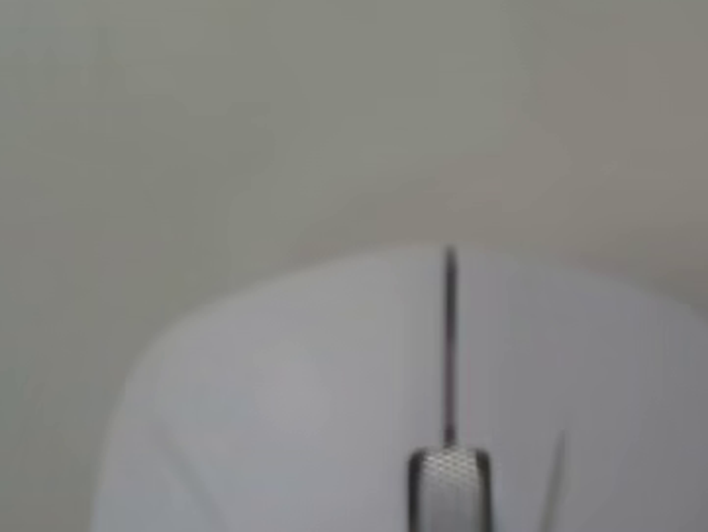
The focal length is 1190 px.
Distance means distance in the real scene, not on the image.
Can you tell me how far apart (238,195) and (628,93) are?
44 millimetres

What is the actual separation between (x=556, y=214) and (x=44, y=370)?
2.39 inches

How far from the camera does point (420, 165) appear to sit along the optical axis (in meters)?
0.131

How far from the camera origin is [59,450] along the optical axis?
0.458 feet

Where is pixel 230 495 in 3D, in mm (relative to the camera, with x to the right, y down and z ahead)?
(-9, 17, 87)

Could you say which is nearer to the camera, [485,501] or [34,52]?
[485,501]

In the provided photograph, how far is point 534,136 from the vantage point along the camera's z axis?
0.426ft

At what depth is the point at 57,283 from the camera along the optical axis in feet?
0.440

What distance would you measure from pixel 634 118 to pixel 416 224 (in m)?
0.026

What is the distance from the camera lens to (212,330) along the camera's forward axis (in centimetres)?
9.3

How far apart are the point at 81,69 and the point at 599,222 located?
0.058 meters

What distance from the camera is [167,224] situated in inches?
5.21

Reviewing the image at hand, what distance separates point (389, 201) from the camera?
13.2 cm

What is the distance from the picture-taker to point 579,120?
130mm

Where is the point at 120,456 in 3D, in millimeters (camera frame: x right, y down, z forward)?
(-18, 15, 93)

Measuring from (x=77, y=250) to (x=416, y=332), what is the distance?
58 millimetres

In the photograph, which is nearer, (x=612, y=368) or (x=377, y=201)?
(x=612, y=368)

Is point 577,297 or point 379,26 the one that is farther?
point 379,26

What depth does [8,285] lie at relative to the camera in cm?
13.4

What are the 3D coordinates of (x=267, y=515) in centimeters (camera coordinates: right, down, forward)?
(-0.6, 1.8, 8.6)

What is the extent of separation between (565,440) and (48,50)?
7.1 centimetres
